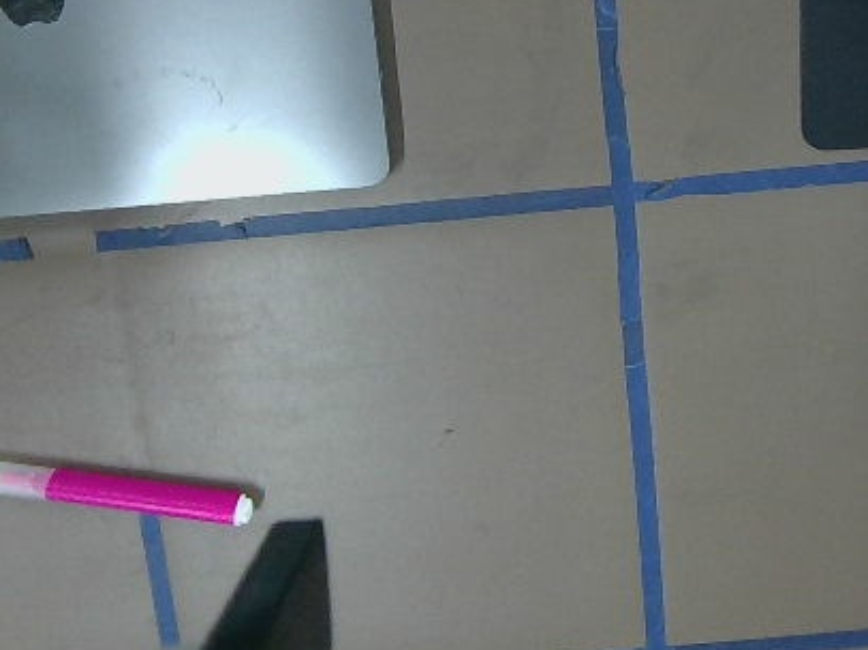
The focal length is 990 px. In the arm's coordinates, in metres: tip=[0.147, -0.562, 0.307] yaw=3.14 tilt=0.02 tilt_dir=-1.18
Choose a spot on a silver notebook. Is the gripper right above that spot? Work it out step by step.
Silver notebook: pixel (120, 16)
Going straight down, the gripper lands at: (581, 236)
Error right in the picture ≈ -0.205 m
Error up in the picture ≈ 0.108 m
Picture right, in the arm's axes = (cos(yaw), sin(yaw)) = (cos(3.14), sin(3.14)) = (-1.000, 0.002)
Picture up, in the arm's axes = (-sin(yaw), cos(yaw)) = (-0.002, -1.000)
Move = error right × picture right + error up × picture up = -0.205 × (-1.000, 0.002) + 0.108 × (-0.002, -1.000) = (0.205, -0.108) m
Goal = tip + move = (0.147, -0.562) + (0.205, -0.108) = (0.352, -0.670) m
Length of the move = √(0.205² + (-0.108)²) = 0.232 m
Lined up (within 0.02 m)? 0.232 ≥ 0.02, so no
